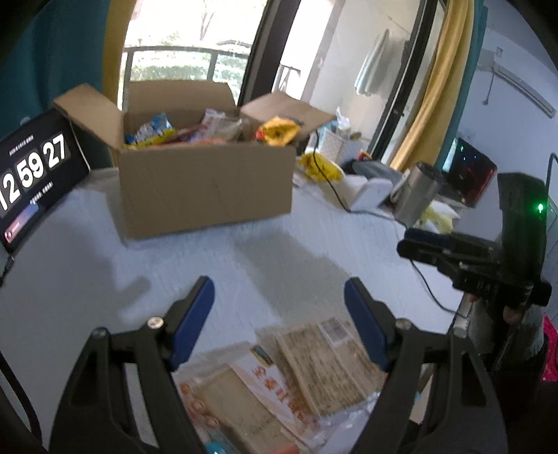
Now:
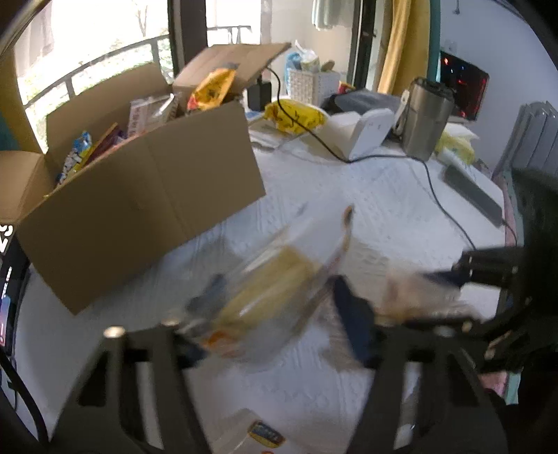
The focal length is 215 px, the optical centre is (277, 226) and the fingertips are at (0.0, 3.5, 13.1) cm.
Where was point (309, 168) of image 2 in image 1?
[321, 208]
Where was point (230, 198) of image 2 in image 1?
[269, 206]
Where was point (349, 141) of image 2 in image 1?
[354, 197]
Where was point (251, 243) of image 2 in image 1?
[272, 242]
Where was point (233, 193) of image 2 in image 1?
[272, 204]
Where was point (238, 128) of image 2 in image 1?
[288, 166]
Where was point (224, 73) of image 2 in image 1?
[291, 124]
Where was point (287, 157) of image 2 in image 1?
[307, 195]
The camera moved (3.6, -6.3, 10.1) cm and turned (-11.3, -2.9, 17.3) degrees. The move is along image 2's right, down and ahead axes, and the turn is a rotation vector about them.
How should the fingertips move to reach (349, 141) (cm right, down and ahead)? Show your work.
In image 1: (354, 197)
Lens distortion: too large to triangulate
Depth by eye: about 29.5 cm
Right of the camera: about 11.1 cm
Down from the camera: about -12.9 cm
Offset = (right, down, depth) - fingertips = (11.1, -12.9, 29.5) - (0.0, 3.5, 13.1) = (11.1, -16.4, 16.4) cm
Between the fingers? no
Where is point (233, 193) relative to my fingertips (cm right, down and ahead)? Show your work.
In image 1: (272, 204)
Lens distortion: small
With the camera's turn undone = (272, 204) rotated by (11.3, 2.9, -17.3) degrees = (270, 161)
Parallax in x = 270 - 233 = 37 px
Pixels from centre = 270 - 277 = -7 px
Depth = (focal length * move right - pixels from centre * move ahead) / parallax = (215 * 3.6 - (-7) * 10.1) / 37 = (774 - (-70.7)) / 37 = 844.7 / 37 = 22.8 cm
Right of the camera: about -4.8 cm
Down from the camera: about -3.6 cm
Offset = (right, down, depth) - fingertips = (-4.8, -3.6, 22.8) - (0.0, 3.5, 13.1) = (-4.8, -7.1, 9.7) cm
Between the fingers? no
